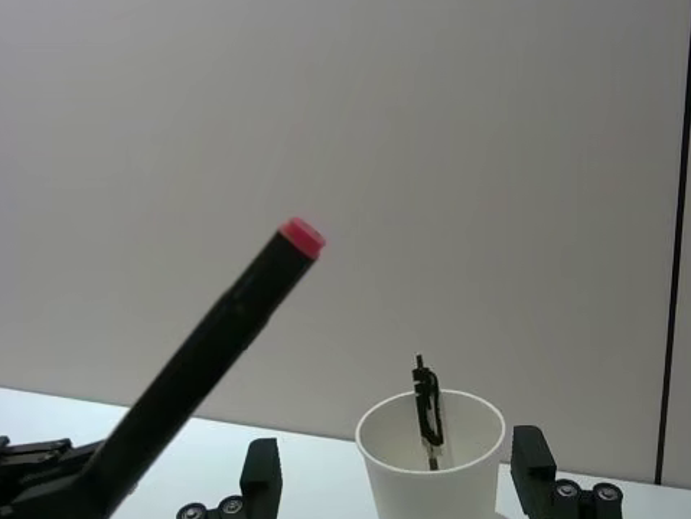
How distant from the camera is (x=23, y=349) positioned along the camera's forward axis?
0.683 metres

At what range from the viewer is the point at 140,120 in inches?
19.58

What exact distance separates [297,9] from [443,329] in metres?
0.260

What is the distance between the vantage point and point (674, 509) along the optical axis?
38.2cm

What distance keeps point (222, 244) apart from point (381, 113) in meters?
0.190

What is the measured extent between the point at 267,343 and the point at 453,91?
281mm

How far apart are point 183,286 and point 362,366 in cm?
18.8

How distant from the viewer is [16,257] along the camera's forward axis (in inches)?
24.74

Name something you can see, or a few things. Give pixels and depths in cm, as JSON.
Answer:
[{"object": "cup", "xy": [434, 490], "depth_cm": 29.2}]

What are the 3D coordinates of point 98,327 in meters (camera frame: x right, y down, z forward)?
(-0.259, 0.073, 0.613)

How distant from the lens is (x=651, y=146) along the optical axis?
342mm

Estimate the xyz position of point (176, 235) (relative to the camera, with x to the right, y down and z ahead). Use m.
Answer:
(-0.152, -0.021, 0.527)

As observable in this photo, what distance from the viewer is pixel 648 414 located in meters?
0.400

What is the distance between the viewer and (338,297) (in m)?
0.478

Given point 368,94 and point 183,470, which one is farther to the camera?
point 183,470

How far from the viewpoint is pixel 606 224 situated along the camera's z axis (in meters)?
0.368

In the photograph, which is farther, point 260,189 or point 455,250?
point 260,189

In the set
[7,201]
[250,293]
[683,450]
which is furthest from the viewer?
[7,201]
